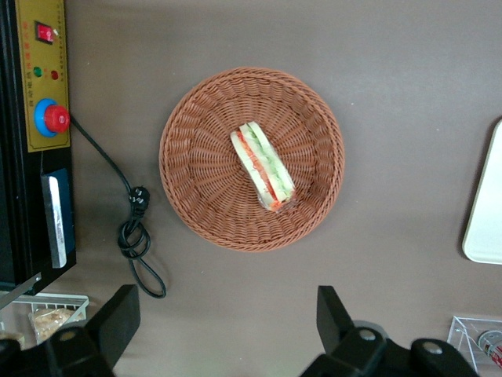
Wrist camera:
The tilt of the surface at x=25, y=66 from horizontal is 89 deg.
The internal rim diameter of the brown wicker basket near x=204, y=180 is 10.8in.
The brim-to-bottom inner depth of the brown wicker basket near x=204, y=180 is 1.7in.
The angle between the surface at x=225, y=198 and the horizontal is 2 deg.
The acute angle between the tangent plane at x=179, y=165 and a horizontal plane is 58 deg.
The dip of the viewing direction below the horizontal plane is 76 deg.
